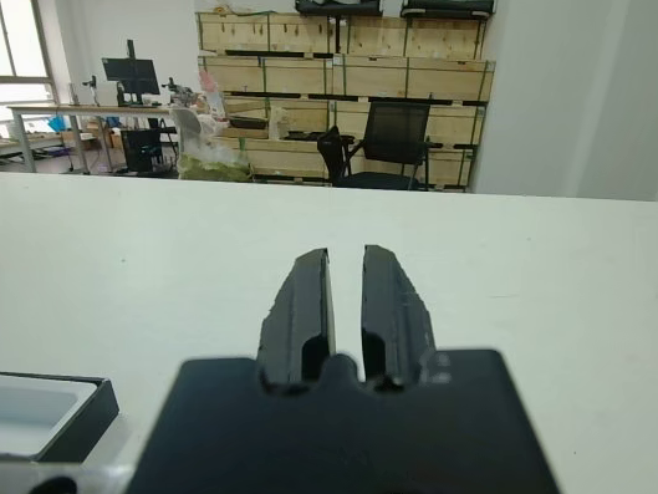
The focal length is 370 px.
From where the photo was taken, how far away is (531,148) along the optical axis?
2.372m

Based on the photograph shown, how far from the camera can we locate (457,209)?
1.846 feet

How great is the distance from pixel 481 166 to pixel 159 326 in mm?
2655

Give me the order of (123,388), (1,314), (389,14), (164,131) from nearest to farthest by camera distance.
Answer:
(123,388) < (1,314) < (389,14) < (164,131)

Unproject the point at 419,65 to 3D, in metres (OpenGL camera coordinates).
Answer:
(0.655, 1.302, -2.712)

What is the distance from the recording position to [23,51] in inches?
177.13

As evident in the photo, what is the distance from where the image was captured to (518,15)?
2204mm

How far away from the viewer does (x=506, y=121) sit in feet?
7.881

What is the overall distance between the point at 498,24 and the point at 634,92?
2.987ft

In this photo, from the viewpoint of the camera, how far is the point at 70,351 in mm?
229

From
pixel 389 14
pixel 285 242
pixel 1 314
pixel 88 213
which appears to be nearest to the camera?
pixel 1 314

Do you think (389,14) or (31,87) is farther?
(31,87)

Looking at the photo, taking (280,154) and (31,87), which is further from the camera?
(31,87)

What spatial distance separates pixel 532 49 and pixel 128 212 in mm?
2530

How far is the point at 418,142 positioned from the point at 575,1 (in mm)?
1124

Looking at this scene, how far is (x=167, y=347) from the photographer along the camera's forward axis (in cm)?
23.4

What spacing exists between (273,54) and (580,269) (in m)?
3.188

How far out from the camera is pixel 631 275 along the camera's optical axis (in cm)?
34.2

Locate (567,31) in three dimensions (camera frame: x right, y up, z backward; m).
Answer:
(1.378, 1.242, -2.120)

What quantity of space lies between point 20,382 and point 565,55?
277.4 centimetres

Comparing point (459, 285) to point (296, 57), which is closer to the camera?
point (459, 285)

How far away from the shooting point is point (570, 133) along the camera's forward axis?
2.256 meters

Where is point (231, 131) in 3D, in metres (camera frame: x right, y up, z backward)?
(-0.780, 0.930, -3.106)
